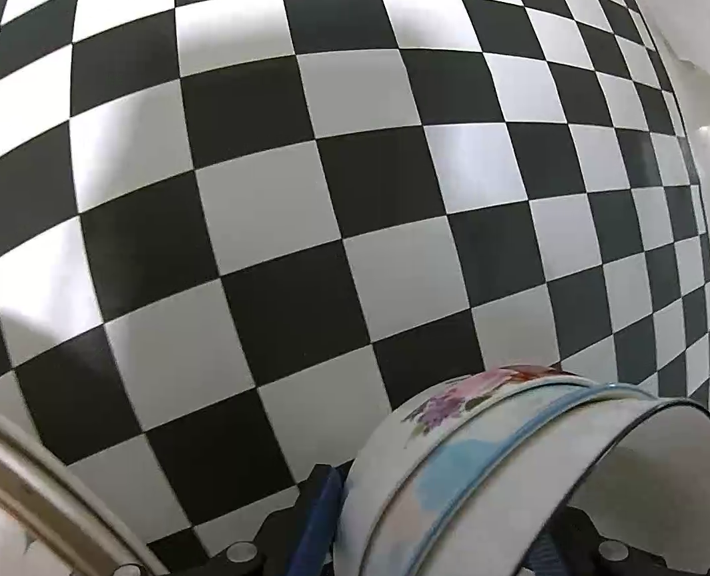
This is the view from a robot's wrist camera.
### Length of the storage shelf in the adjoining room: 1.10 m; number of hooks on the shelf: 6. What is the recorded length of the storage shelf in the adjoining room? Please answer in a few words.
1.10 m

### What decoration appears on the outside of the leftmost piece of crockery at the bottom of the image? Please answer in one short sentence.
It is decorated with a pink and purple floral design.

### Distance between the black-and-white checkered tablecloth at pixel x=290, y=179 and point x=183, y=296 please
5.2 centimetres

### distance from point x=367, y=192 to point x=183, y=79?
8.2 centimetres

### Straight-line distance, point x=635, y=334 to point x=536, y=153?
11.6 centimetres

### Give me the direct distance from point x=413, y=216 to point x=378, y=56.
7.0 centimetres

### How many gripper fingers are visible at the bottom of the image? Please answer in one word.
Two

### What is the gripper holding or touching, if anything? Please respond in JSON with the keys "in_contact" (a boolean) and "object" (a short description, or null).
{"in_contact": true, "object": "stacked bowls or cups"}

